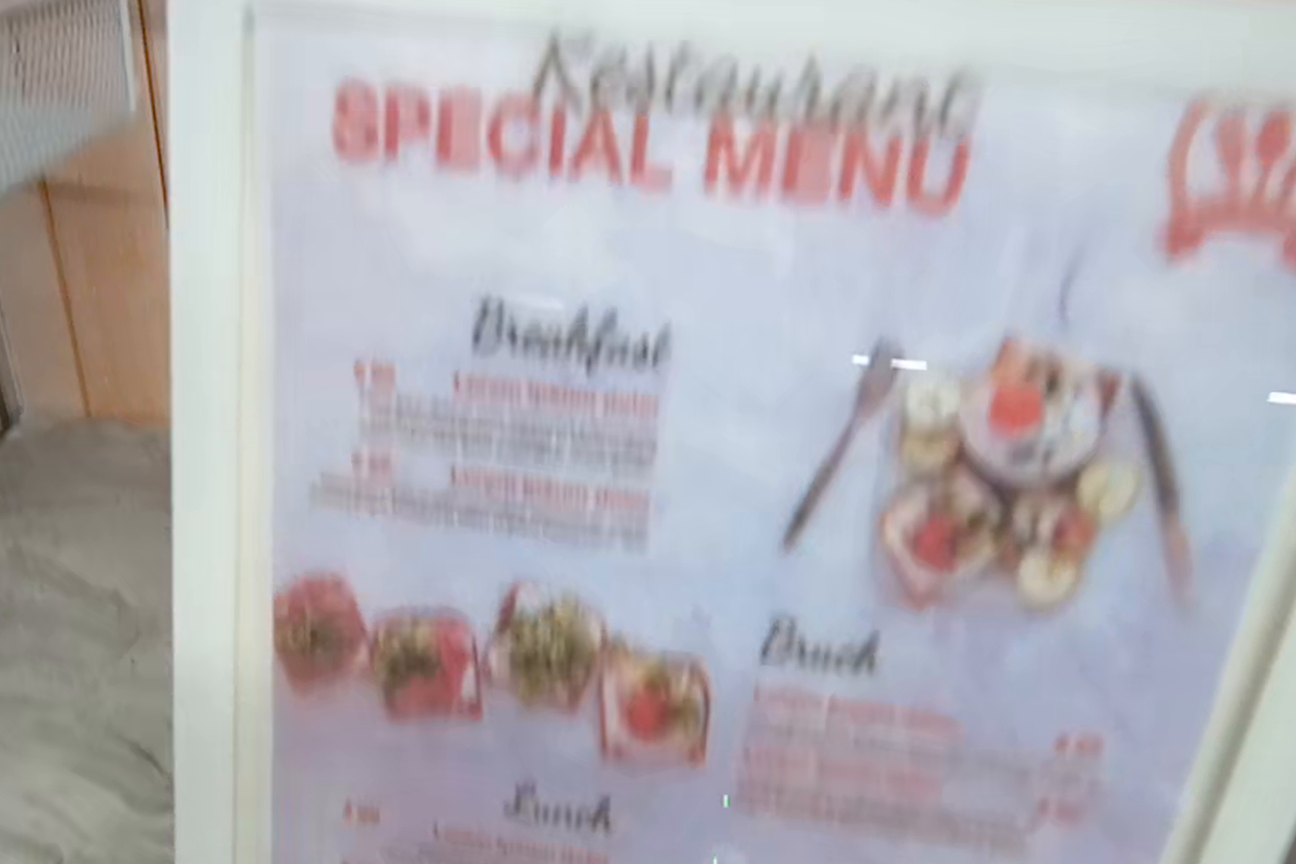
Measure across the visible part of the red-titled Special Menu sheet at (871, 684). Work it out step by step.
Actual size ≈ 13.3 cm
Edge pixels: (273, 614), (1204, 724)
Size in the image = sqrt((1204 - 273)^2 + (724 - 614)^2) = 937 px
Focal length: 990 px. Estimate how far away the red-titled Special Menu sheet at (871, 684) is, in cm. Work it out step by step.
Distance from the camera = focal length * actual size / size in the image = 990 * 13.3 / 937 = 14.1 cm
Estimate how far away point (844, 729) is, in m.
0.14
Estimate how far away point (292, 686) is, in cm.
15.8
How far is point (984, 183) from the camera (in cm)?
12.1
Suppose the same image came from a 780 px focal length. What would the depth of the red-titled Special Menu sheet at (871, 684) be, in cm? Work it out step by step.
Distance from the camera = focal length * actual size / size in the image = 780 * 13.3 / 937 = 11.1 cm
